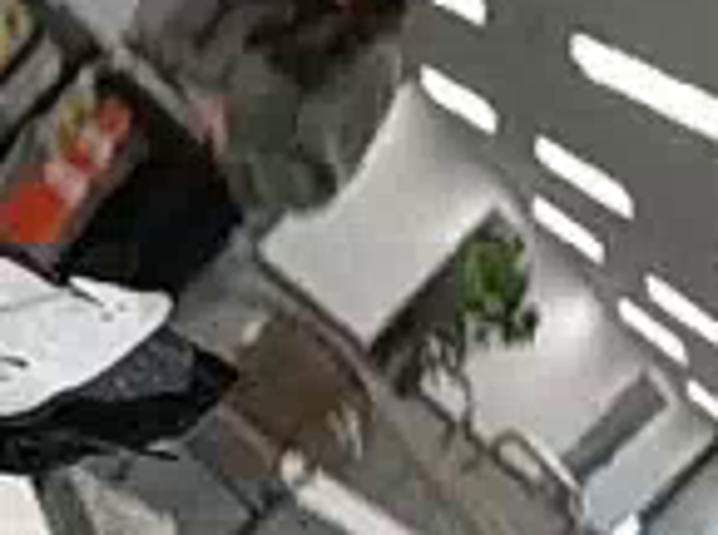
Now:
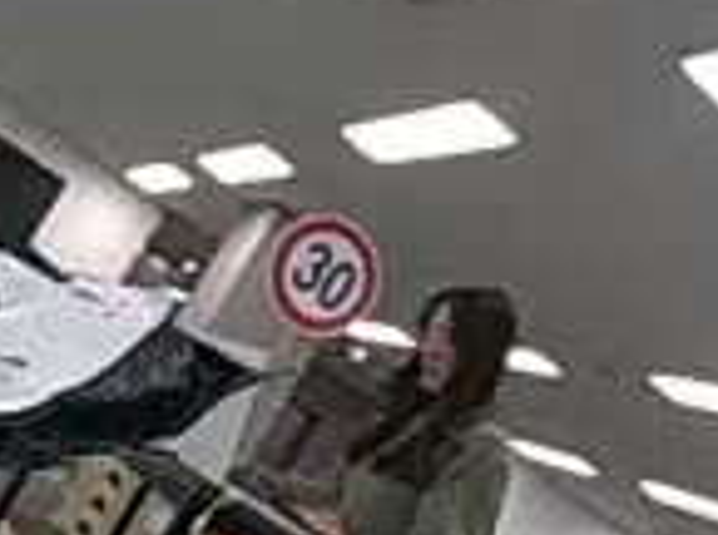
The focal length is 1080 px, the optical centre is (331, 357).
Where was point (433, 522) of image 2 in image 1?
[312, 128]
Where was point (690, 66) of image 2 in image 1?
out of view
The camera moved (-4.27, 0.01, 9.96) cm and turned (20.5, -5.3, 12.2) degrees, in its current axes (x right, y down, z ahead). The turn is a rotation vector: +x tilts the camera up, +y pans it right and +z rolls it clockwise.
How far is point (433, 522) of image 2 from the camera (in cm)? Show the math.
Match in image 1: (312, 128)
Lens distortion: small
Corrected for the turn = (312, 128) rotated by (-20.5, 5.3, -12.2) degrees = (406, 515)
Disparity in x = 406 − 433 = -27 px
Pixels from centre = 406 − 331 = 75 px
Depth = (focal length × move right − pixels from centre × move ahead) ÷ disparity = (1080 × (-4.27) − 75 × 9.96) ÷ (-27) = (-4611.6 − 747) ÷ (-27) = -5358.6 ÷ (-27) = 198.5 cm
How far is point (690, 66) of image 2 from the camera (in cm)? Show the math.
Match in image 1: out of view, so can't triangulate
Depth by eye ≈ 292.4 cm
